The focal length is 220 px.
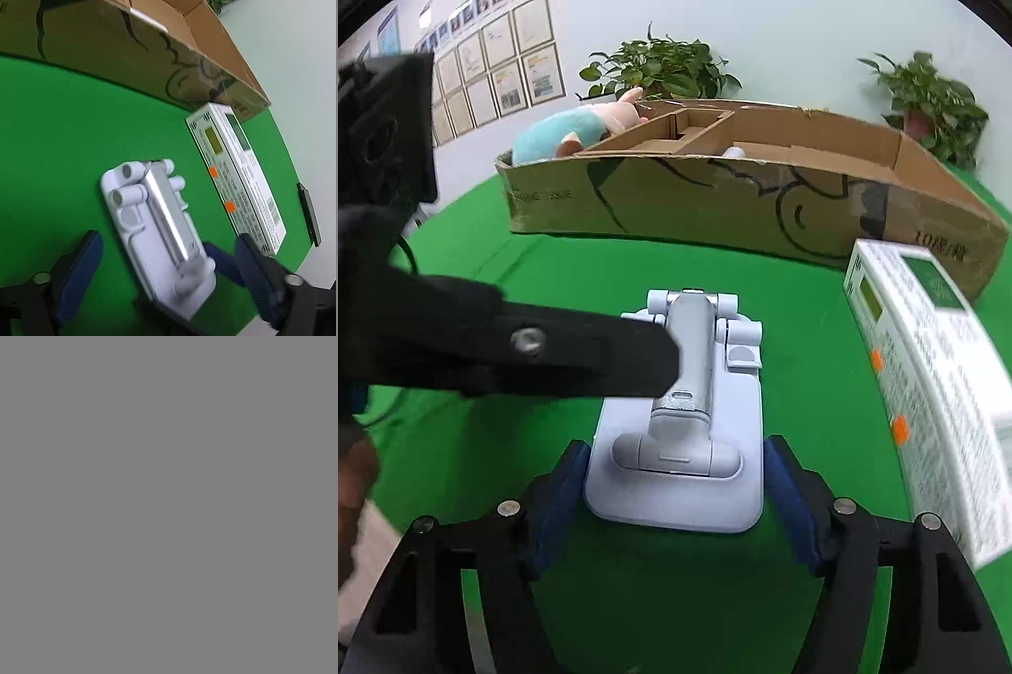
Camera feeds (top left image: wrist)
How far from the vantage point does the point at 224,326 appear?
161 millimetres

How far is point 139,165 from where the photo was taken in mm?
136

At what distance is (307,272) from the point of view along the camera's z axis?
55.5 cm

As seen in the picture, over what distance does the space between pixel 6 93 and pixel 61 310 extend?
13.5cm

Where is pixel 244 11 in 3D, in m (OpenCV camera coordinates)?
(0.373, -0.769, 0.820)

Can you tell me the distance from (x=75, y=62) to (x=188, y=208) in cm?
15.8

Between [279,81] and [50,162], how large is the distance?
826mm

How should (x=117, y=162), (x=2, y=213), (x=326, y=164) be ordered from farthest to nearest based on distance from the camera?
(x=326, y=164), (x=117, y=162), (x=2, y=213)

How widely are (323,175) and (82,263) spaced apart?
721 mm

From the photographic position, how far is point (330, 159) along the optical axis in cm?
55.4

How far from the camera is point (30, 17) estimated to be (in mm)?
97

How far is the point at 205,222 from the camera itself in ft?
0.656

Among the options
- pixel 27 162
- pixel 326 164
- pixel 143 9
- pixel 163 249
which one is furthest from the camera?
pixel 326 164

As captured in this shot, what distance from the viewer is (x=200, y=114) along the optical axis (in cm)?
23.6

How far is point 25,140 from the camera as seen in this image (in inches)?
4.47

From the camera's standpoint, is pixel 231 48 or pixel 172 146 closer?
pixel 172 146

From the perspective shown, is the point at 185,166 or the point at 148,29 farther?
the point at 185,166

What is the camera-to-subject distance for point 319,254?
0.540 meters

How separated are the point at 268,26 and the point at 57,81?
0.956 metres

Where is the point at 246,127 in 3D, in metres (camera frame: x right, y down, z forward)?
(0.153, -0.080, 0.409)

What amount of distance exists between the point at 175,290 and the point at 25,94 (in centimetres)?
16.6

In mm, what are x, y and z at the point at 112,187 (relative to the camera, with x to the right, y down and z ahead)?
(-35, 12, 133)

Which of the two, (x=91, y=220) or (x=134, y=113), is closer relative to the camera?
(x=91, y=220)
